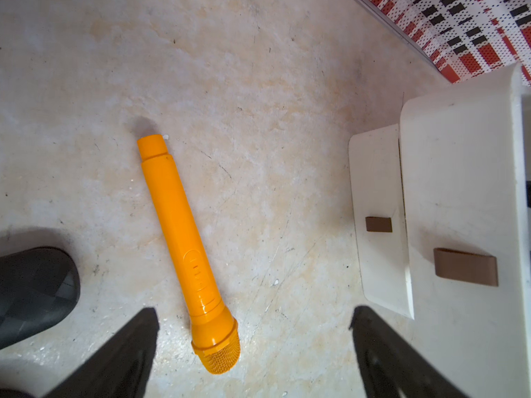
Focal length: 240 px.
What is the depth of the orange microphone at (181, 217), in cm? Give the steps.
Real span ≈ 22.9 cm
Endpoints: (158, 134), (225, 372)
Apparent span = sqrt((225 - 158)^2 + (372 - 134)^2) = 247 px
Depth = focal length * real span / apparent span = 240 * 22.9 / 247 = 22.3 cm
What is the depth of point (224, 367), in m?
0.233
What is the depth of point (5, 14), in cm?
19.6
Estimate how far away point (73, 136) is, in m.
0.216
